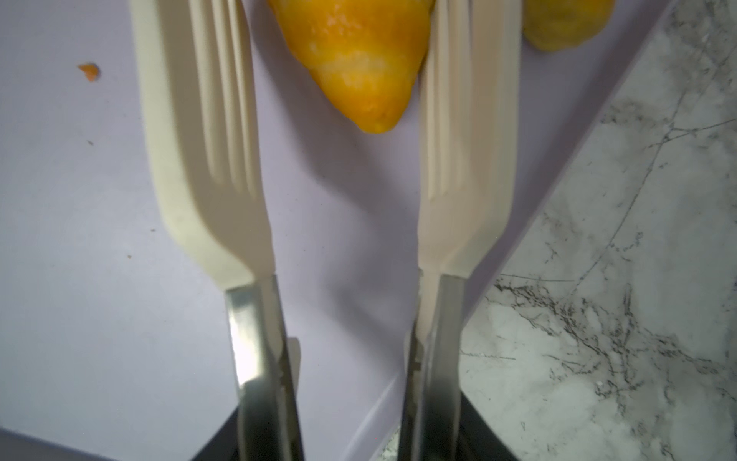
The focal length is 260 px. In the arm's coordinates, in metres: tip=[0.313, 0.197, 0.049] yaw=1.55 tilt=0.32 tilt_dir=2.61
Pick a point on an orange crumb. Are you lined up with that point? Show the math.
Orange crumb: pixel (89, 72)
Spot straight below the gripper: (344, 319)
Offset right in the image ≈ -0.089 m
Offset up in the image ≈ 0.099 m
Image right, in the arm's axes = (cos(yaw), sin(yaw)) = (cos(1.55), sin(1.55)) = (0.021, 1.000)
Image up, in the arm's axes = (-sin(yaw), cos(yaw)) = (-1.000, 0.021)
Move = offset right × image right + offset up × image up = -0.089 × (0.021, 1.000) + 0.099 × (-1.000, 0.021) = (-0.101, -0.087) m
New position = tip + move = (0.313, 0.197) + (-0.101, -0.087) = (0.212, 0.110) m
Distance to move = √((-0.101)² + (-0.087)²) = 0.133 m
Lined up (within 0.02 m)? 0.133 ≥ 0.02, so no
